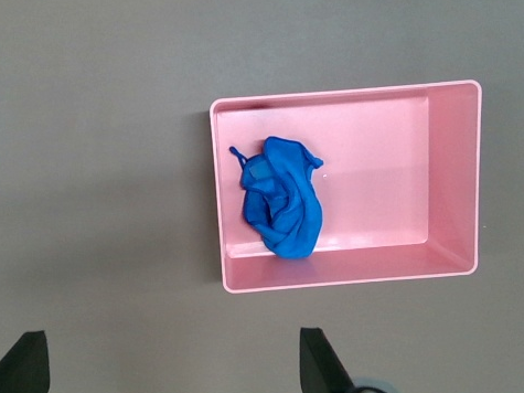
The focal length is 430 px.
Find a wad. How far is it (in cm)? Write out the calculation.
Pixel: (284, 199)
Edge pixels: (272, 136), (297, 259)
Size in pixels = sqrt((297 - 272)**2 + (259 - 136)**2) = 126 px
True size ~ 17.8 cm
Distance = focal length * true size / size in pixels = 430 * 17.8 / 126 = 60.7 cm
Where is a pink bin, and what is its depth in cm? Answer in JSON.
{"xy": [382, 162], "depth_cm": 61.2}
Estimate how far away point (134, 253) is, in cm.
63.7
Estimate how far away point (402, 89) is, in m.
0.54
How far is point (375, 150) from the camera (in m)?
0.61
